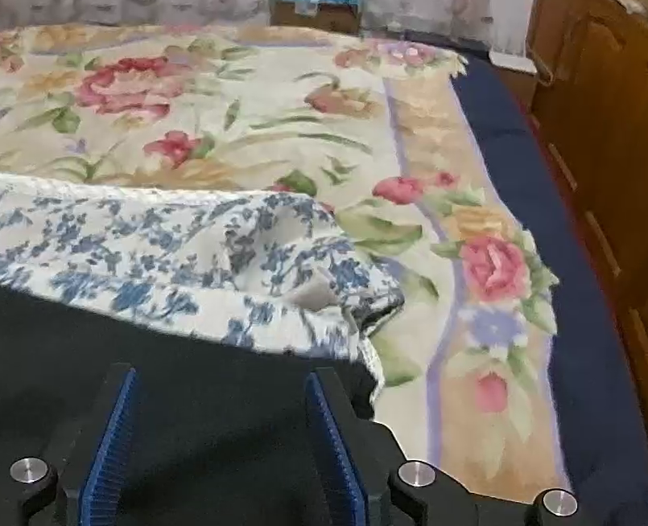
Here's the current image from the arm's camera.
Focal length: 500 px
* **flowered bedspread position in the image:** (x=234, y=119)
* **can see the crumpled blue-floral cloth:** Yes.
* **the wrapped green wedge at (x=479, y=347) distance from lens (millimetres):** Not in view.
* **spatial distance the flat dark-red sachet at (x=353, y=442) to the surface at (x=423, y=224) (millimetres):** No flat dark-red sachet in view.
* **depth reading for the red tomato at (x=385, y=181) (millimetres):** Not in this picture.
